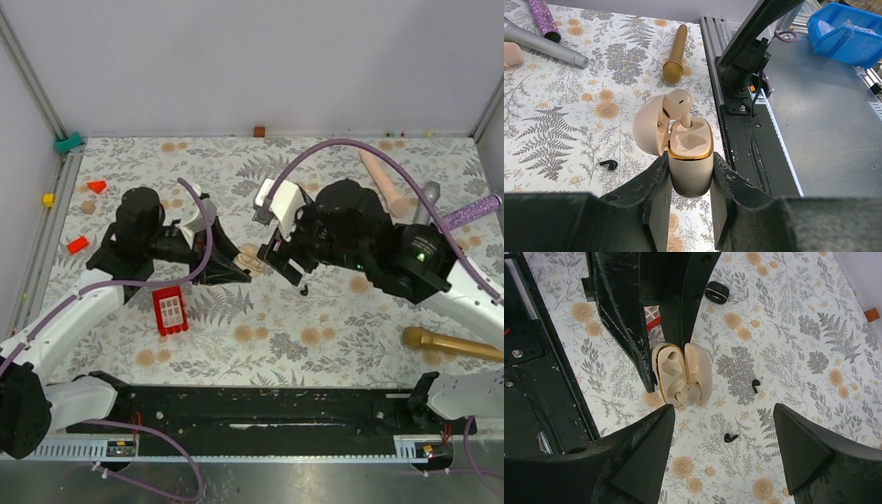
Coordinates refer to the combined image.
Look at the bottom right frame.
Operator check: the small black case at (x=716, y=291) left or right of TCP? left
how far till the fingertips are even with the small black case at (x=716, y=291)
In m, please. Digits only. 0.381
